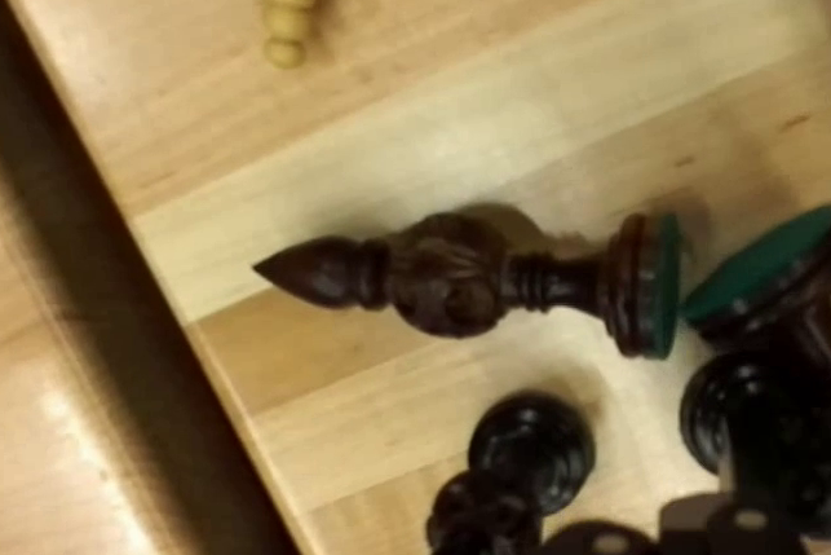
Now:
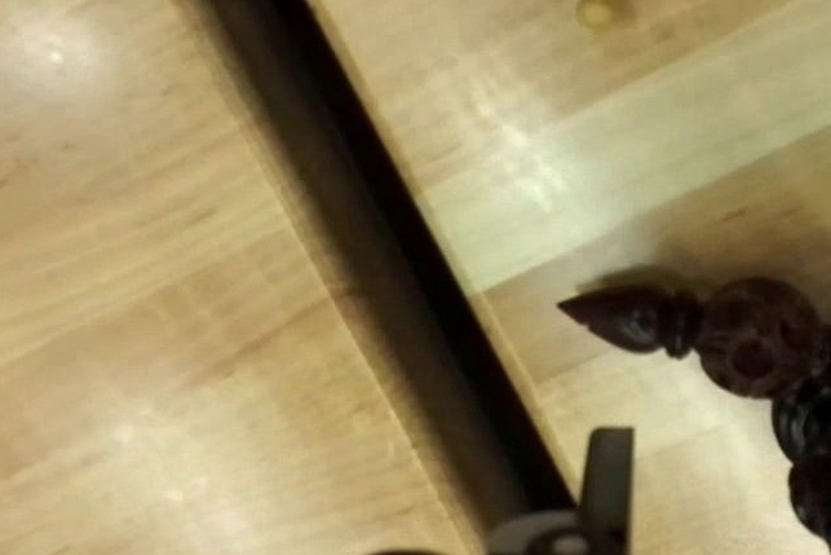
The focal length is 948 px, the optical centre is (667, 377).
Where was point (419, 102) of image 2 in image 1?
[129, 130]
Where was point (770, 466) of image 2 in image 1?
hidden
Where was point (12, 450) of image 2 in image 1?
out of view
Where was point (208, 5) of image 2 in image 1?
out of view
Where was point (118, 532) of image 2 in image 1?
out of view
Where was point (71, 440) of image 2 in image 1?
out of view
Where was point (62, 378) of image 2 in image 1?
out of view
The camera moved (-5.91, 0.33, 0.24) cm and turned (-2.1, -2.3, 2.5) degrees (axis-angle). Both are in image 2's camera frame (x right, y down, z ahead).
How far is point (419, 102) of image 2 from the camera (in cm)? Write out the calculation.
Match in image 1: (129, 130)
Lens distortion: small
Corrected for the turn = (129, 130) rotated by (2.1, 2.3, -2.5) degrees = (163, 121)
Disparity in x = 163 − 419 = -256 px
Pixels from centre = 163 − 667 = -504 px
Depth = (focal length × move right − pixels from centre × move ahead) ÷ disparity = (948 × (-5.91) − (-504) × 0.24) ÷ (-256) = (-5602.68 − (-120.96)) ÷ (-256) = -5481.72 ÷ (-256) = 21.4 cm
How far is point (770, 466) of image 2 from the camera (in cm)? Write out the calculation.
Match in image 1: hidden, so can't triangulate
Estimated depth ≈ 22.8 cm
